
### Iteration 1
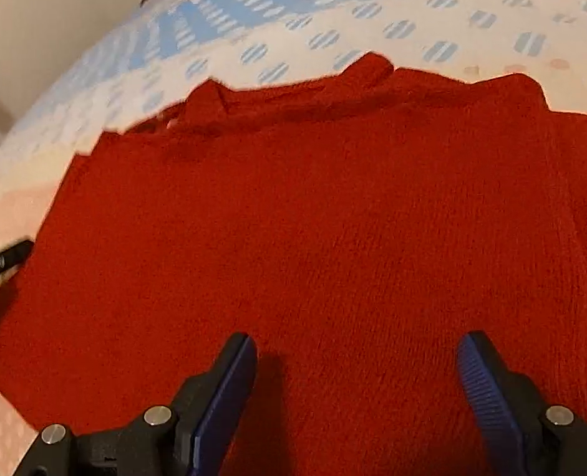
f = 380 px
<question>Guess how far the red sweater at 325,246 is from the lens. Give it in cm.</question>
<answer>About 15.9 cm.</answer>
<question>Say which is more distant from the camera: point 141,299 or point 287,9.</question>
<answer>Point 287,9.</answer>
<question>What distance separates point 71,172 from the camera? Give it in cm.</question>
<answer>About 31.6 cm.</answer>
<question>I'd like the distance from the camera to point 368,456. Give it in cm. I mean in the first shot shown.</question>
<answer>About 10.6 cm.</answer>

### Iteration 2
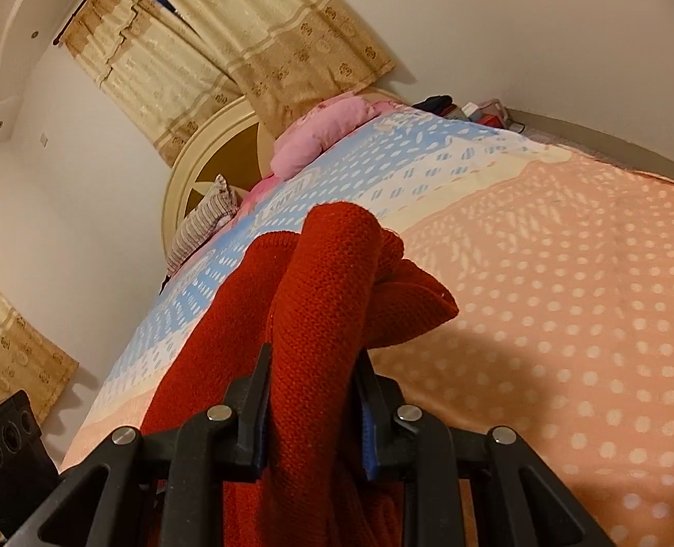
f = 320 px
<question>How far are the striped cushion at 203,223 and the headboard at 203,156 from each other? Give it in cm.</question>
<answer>About 44.6 cm.</answer>
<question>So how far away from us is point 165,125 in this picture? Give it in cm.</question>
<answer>About 167.0 cm.</answer>
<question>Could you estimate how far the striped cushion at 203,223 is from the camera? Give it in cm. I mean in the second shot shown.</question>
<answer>About 173.8 cm.</answer>

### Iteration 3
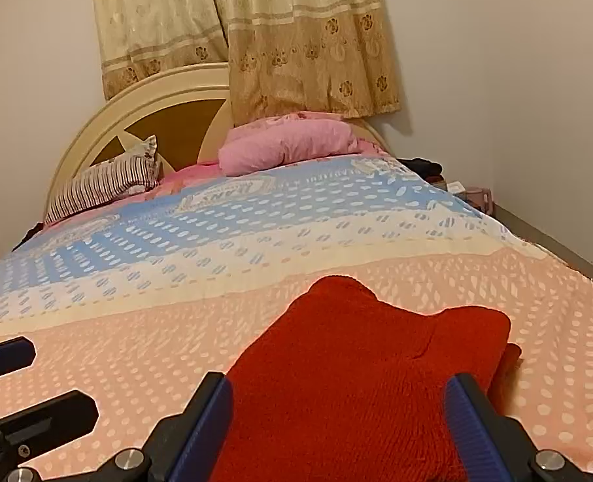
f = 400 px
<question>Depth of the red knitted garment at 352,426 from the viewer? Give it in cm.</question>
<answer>About 20.5 cm.</answer>
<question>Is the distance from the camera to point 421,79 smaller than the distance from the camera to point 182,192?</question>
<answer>No.</answer>
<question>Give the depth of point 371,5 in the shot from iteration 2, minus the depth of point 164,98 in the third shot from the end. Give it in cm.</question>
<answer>99.0 cm.</answer>
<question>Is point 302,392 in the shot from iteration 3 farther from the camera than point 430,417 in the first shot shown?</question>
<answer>Yes.</answer>
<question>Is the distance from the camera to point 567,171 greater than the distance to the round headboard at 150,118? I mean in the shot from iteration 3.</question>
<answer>No.</answer>
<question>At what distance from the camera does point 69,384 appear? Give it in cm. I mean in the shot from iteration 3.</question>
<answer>About 40.4 cm.</answer>
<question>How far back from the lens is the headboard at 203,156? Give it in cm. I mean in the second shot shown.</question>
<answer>About 177.7 cm.</answer>
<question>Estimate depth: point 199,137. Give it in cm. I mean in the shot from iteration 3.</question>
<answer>About 196.3 cm.</answer>
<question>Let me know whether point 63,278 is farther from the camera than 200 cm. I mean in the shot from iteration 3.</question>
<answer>No.</answer>
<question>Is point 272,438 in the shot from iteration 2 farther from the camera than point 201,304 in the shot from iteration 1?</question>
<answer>No.</answer>
